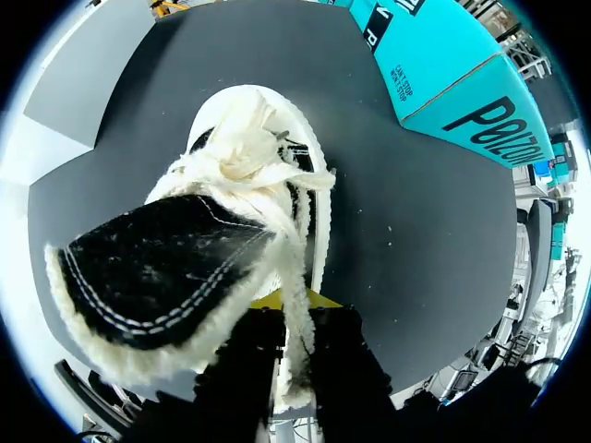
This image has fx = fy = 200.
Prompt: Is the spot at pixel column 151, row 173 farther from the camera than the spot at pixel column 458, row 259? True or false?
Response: False

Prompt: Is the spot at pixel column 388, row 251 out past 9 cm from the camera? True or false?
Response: True

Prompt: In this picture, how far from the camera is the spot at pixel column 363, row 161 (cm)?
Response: About 17.2 cm

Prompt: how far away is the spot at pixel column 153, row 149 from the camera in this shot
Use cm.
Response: About 14.9 cm

